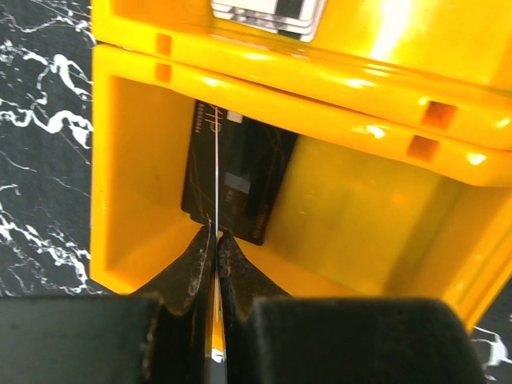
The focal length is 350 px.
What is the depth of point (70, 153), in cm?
28.0
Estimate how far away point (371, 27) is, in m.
0.153
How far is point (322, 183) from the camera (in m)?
0.191
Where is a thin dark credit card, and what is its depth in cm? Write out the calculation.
Location: (254, 144)
Edges: (188, 159), (278, 188)
Span in the image = √((278 − 188)² + (188 − 159)²) = 95 px
Real span ≈ 5.8 cm
Depth = focal length × real span / span in the image = 350 × 5.8 / 95 = 21.4 cm
